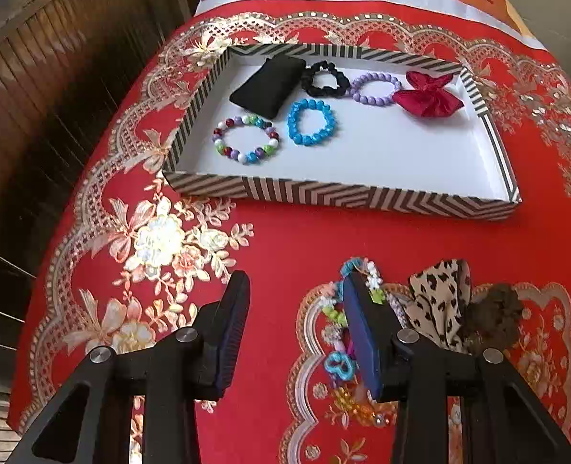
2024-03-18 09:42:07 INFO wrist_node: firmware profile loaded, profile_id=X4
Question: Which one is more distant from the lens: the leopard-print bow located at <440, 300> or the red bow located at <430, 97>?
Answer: red bow

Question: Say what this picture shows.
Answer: The picture shows a gripper above a table with a red floral cloth, where bracelets and bows lie in and around a white tray with striped sides.

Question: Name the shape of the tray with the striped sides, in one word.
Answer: Rectangular

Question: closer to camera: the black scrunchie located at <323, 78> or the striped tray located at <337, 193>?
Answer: striped tray

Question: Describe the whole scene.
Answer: A red cloth with cream and gold floral patterns covers a table, and a white tray with striped sides sits on it holding beaded bracelets, a black item and a dark red bow. More colourful beaded pieces, a leopard-print bow and a brown fabric item lie on the cloth nearer the camera. The black fingers of a gripper reach in from the bottom of the view.

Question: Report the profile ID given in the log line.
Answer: The profile ID is X4.

